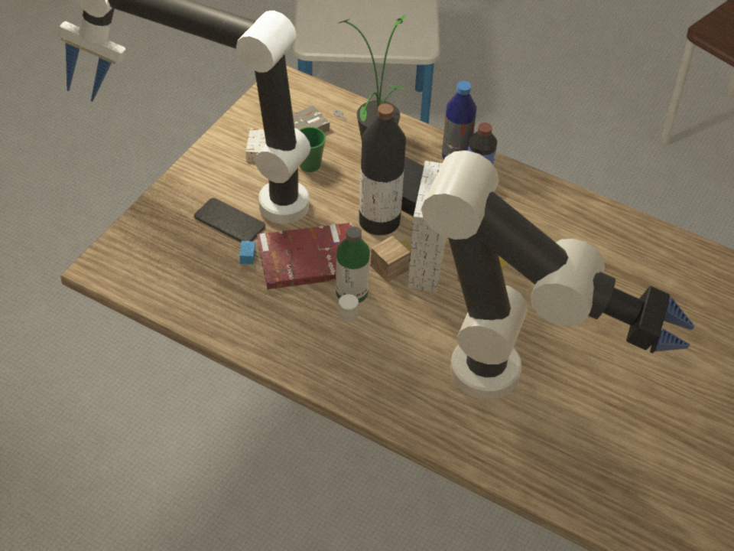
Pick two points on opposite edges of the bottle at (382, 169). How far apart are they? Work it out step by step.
Real span ≈ 8.4 cm
Opposite edges: (361, 168), (403, 170)
Apparent span = √((403 − 361)² + (170 − 168)²) = 42 px
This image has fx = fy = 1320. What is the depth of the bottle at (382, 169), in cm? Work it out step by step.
Depth = focal length × real span ÷ apparent span = 1320 × 8.4 ÷ 42 = 264.0 cm
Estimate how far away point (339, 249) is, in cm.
255.2
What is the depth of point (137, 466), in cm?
347.0
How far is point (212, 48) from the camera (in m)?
4.627
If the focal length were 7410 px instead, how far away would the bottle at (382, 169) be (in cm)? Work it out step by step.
Depth = focal length × real span ÷ apparent span = 7410 × 8.4 ÷ 42 = 1482.0 cm
